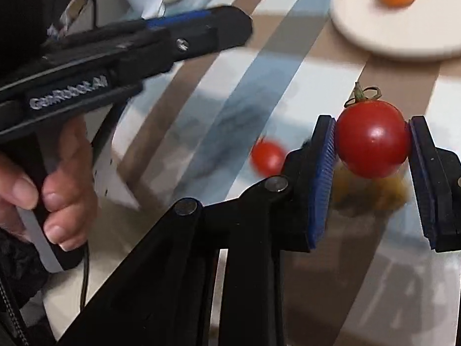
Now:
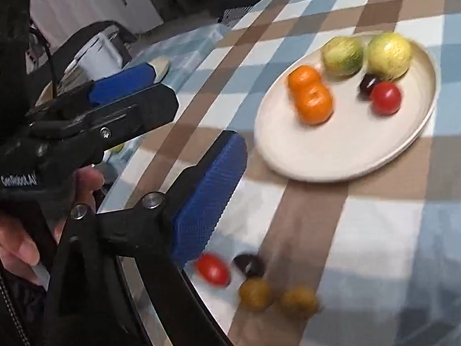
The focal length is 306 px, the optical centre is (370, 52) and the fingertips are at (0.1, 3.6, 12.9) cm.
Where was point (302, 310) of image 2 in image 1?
[392, 197]
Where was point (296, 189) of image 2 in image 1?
[377, 68]
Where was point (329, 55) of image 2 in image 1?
out of view
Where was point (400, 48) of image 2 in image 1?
out of view
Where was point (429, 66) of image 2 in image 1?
out of view
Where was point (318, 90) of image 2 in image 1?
out of view
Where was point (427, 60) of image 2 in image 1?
out of view
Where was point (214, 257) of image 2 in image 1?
[275, 145]
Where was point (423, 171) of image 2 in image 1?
out of view
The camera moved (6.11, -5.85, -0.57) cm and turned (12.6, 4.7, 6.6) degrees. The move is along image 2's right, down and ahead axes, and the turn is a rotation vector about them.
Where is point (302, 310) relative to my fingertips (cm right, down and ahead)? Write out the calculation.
Same point in image 1: (392, 197)
Lens distortion: too large to triangulate
Depth ≈ 15.5 cm
Right of the camera ≈ -4.8 cm
Down from the camera ≈ 18.3 cm
From the fingertips = (right, down, depth) - fingertips = (-4.8, 18.3, 15.5) - (0.1, 3.6, 12.9) = (-4.9, 14.7, 2.6) cm
Between the fingers? no
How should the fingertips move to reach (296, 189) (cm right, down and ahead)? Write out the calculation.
Same point in image 1: (377, 68)
Lens distortion: too large to triangulate
Depth ≈ 26.8 cm
Right of the camera ≈ -7.1 cm
Down from the camera ≈ 13.2 cm
From the fingertips = (right, down, depth) - fingertips = (-7.1, 13.2, 26.8) - (0.1, 3.6, 12.9) = (-7.2, 9.6, 13.9) cm
Between the fingers? no
